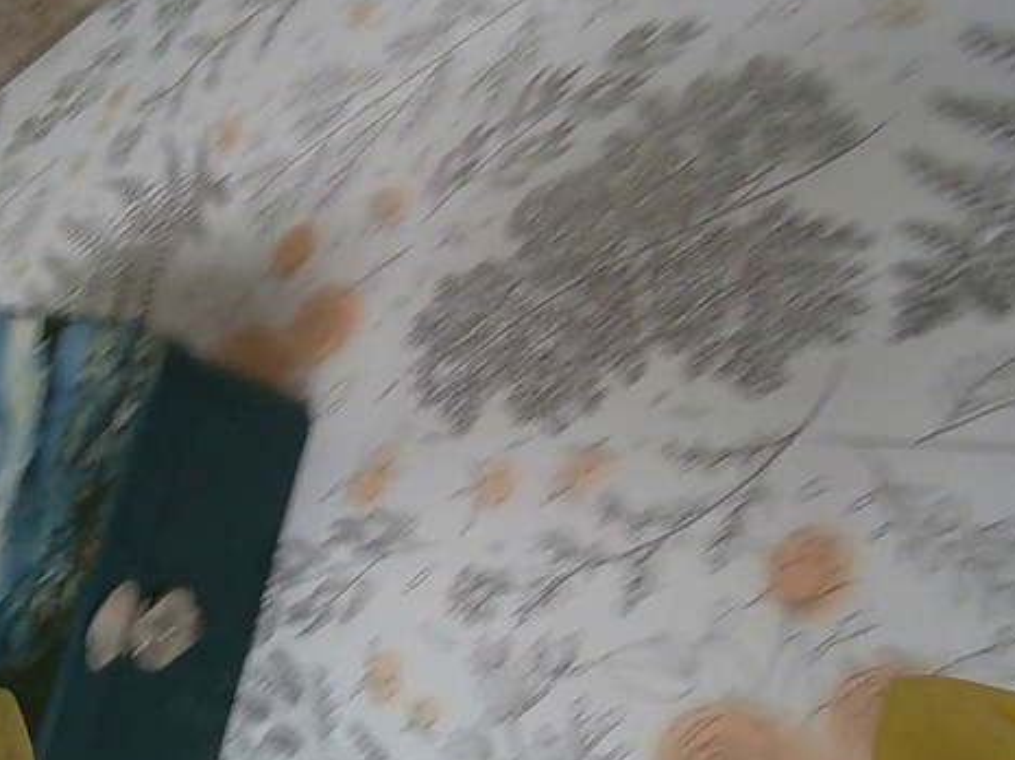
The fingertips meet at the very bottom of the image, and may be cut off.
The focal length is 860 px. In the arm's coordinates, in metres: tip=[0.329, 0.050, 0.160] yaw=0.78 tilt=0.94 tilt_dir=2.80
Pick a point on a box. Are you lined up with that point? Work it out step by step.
Box: pixel (64, 575)
Where the gripper would land if lowered straight down: (750, 721)
Offset right in the picture ≈ -0.164 m
Offset up in the picture ≈ 0.042 m
Picture right, in the arm's axes = (cos(yaw), sin(yaw)) = (cos(0.78), sin(0.78)) = (0.711, 0.703)
Picture up, in the arm's axes = (-sin(yaw), cos(yaw)) = (-0.703, 0.711)
Move = offset right * picture right + offset up * picture up = -0.164 * (0.711, 0.703) + 0.042 * (-0.703, 0.711) = (-0.146, -0.085) m
New position = tip + move = (0.329, 0.050) + (-0.146, -0.085) = (0.183, -0.035) m
Length of the move = sqrt((-0.146)^2 + (-0.085)^2) = 0.169 m
Lined up (within 0.02 m)? 0.169 >= 0.02, so no
